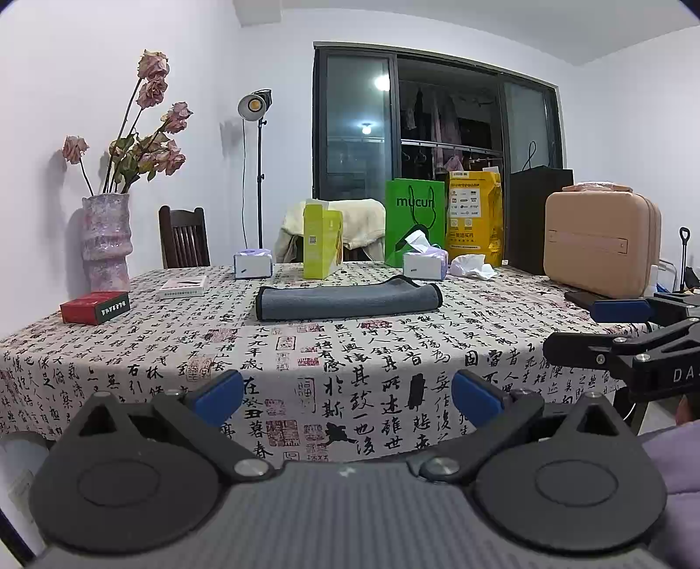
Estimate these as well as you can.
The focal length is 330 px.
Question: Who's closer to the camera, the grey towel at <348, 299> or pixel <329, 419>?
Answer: That would be pixel <329, 419>.

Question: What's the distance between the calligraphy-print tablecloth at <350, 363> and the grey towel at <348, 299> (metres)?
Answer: It's about 0.17 m.

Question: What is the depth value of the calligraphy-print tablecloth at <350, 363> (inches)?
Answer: Around 13 in.

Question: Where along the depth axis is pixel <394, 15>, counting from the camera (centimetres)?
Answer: Approximately 199 cm.

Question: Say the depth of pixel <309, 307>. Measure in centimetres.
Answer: About 47 cm.

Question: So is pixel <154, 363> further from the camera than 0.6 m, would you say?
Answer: No

